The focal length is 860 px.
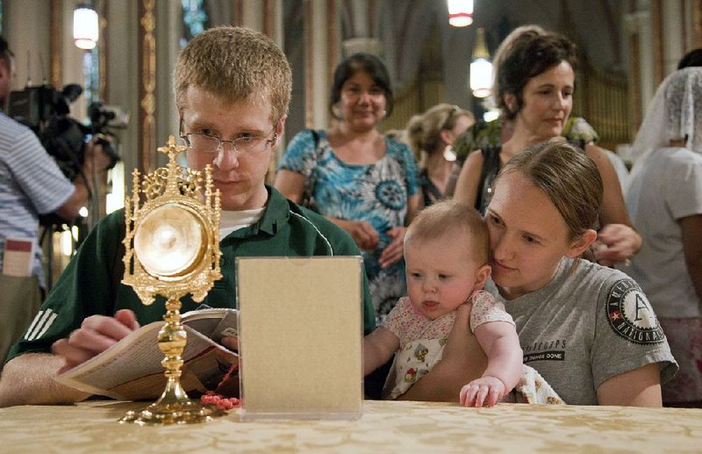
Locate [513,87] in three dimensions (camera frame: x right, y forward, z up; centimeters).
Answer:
(55, 288, 47)

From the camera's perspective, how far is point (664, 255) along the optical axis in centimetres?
304

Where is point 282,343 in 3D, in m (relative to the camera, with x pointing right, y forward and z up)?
(-0.09, 1.17, -0.16)

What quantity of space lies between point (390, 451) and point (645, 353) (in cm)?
83

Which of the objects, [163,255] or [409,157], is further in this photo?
[409,157]

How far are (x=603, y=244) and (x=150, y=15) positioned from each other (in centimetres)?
741

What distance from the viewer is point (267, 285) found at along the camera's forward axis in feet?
3.84

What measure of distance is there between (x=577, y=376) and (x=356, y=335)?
70 centimetres

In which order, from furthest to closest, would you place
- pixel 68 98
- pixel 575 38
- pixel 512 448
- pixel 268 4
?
pixel 575 38, pixel 268 4, pixel 68 98, pixel 512 448

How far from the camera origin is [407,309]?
1813 millimetres

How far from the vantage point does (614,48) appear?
57.1 feet

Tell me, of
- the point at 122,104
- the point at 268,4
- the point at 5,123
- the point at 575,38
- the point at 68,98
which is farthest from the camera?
the point at 575,38

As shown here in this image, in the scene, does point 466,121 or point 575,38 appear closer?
point 466,121

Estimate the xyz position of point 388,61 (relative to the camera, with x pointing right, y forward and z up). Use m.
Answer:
(0.80, 18.33, 3.55)

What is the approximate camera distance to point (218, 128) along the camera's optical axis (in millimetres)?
1680

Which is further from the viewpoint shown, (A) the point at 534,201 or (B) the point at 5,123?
(B) the point at 5,123

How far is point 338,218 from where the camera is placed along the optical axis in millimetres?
3395

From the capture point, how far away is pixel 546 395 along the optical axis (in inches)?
63.7

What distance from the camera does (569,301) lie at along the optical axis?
69.4 inches

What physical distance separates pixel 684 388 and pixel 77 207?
240 cm

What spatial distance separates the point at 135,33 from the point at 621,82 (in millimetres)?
11115

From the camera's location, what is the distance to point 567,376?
5.55 ft

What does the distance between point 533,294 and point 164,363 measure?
89 cm
